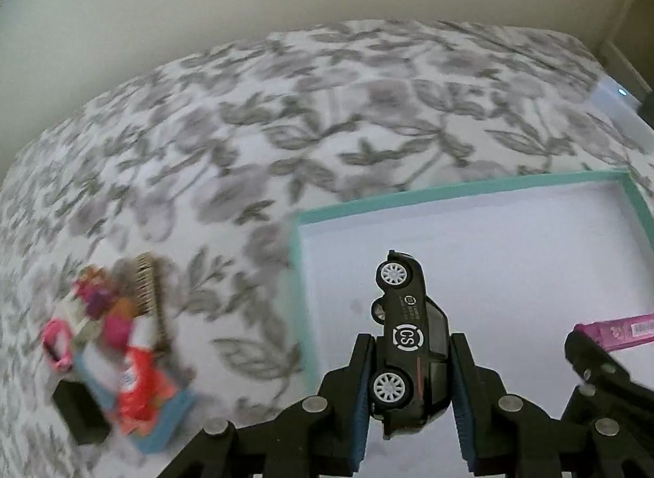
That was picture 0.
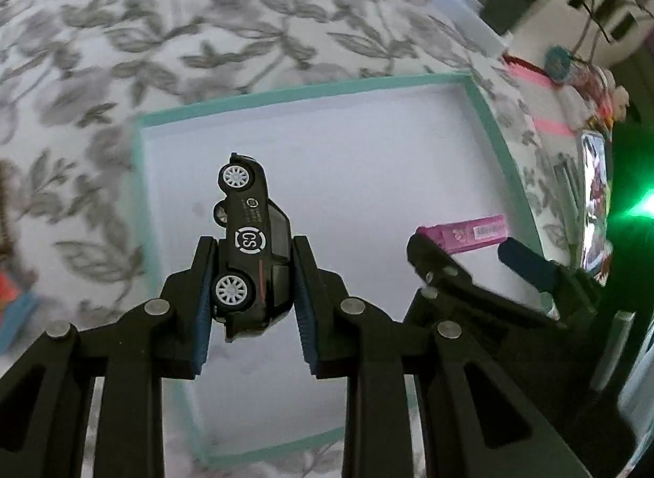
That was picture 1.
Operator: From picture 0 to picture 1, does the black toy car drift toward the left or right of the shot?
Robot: left
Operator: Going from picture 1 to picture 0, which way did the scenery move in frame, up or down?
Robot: down
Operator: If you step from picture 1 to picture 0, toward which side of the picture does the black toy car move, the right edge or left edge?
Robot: right edge
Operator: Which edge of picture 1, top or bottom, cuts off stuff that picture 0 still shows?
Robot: top
